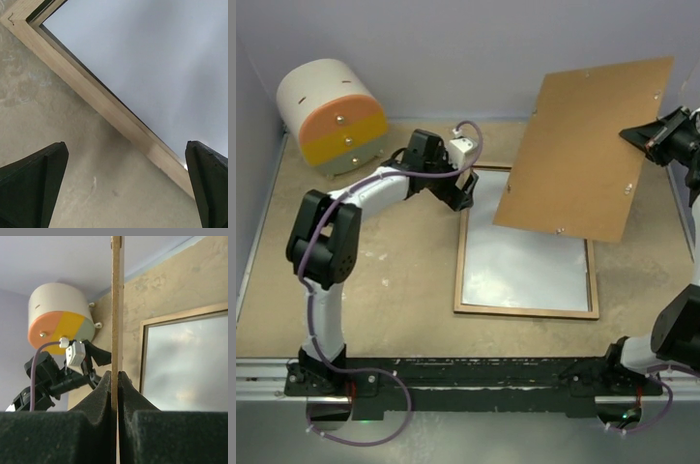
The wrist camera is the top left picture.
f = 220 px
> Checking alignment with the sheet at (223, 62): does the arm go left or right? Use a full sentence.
In this image, the sheet at (223, 62) sits on the gripper's right.
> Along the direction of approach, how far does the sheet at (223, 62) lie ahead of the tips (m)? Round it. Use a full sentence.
Looking down the gripper's axis, the fingertips are behind the sheet at (223, 62) by 0.10 meters.
